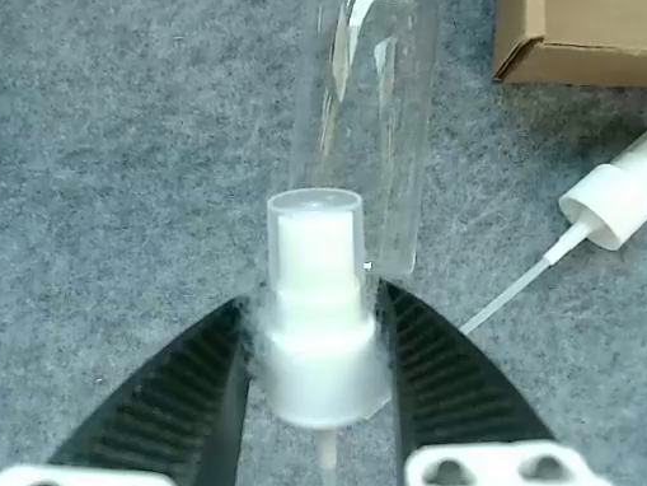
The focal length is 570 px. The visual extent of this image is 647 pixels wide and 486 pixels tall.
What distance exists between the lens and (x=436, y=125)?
19.8 centimetres

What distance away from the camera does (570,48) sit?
0.514ft

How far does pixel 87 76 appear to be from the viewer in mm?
206

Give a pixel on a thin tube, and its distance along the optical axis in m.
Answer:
(526,277), 0.198 m

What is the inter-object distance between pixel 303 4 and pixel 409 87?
4.8cm

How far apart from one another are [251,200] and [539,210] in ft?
0.33

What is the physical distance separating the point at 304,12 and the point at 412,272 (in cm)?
9.9

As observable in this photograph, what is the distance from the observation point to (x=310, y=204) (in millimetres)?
122

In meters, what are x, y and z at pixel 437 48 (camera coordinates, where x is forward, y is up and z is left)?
(0.197, 0.067, -0.039)

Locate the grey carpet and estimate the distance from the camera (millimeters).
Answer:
(51,108), 207 millimeters

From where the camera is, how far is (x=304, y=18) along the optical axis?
200 mm

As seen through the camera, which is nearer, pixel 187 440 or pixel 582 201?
pixel 187 440

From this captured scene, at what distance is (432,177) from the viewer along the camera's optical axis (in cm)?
19.9

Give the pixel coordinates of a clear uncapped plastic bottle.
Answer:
(361,132)

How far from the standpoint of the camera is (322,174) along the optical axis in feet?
0.66

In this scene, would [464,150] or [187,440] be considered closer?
[187,440]

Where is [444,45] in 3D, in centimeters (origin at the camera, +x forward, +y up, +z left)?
(19.7, 6.8, -4.1)

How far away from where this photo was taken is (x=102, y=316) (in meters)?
0.21

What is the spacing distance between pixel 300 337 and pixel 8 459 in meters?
0.16

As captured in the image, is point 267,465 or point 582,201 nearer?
point 582,201
